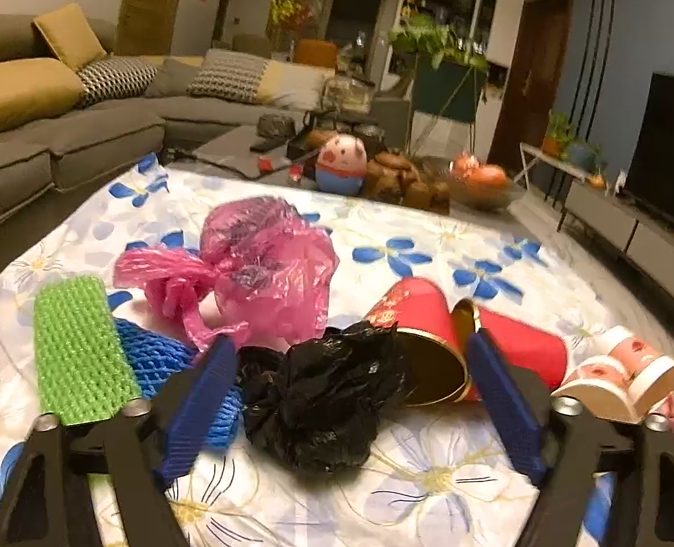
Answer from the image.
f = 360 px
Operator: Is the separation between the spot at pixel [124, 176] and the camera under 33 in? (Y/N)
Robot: Y
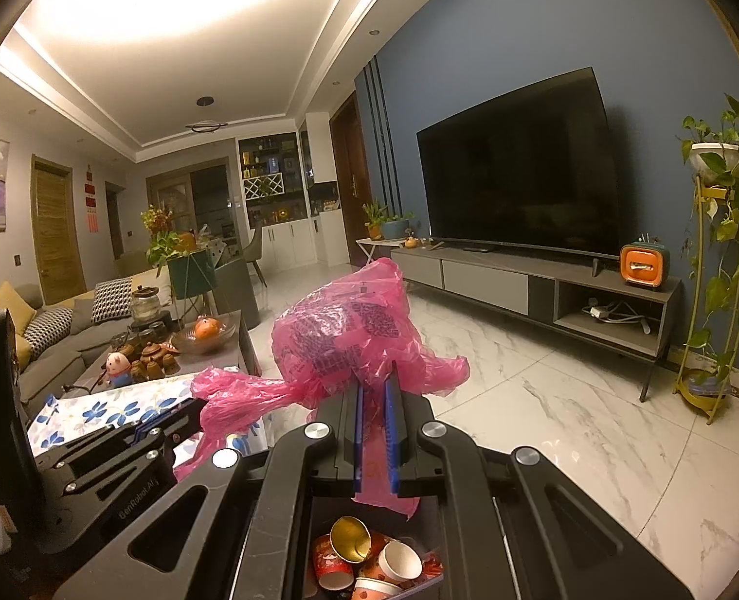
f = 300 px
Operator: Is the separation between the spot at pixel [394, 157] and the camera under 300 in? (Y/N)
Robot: Y
